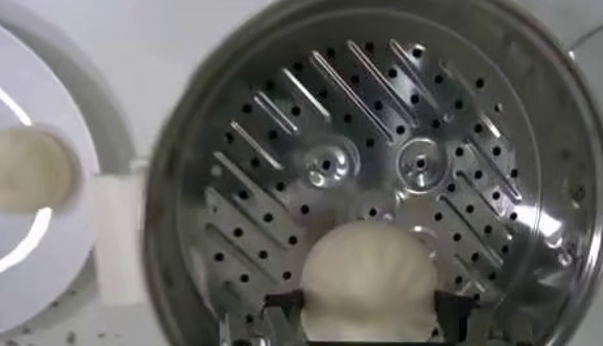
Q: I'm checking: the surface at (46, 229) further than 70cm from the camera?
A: no
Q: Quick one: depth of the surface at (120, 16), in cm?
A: ~42.4cm
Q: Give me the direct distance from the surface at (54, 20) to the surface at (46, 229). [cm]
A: ~19.4cm
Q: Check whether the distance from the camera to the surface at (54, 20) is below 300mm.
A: no
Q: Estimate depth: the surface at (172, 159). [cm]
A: ~26.2cm
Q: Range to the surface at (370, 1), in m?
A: ~0.265m
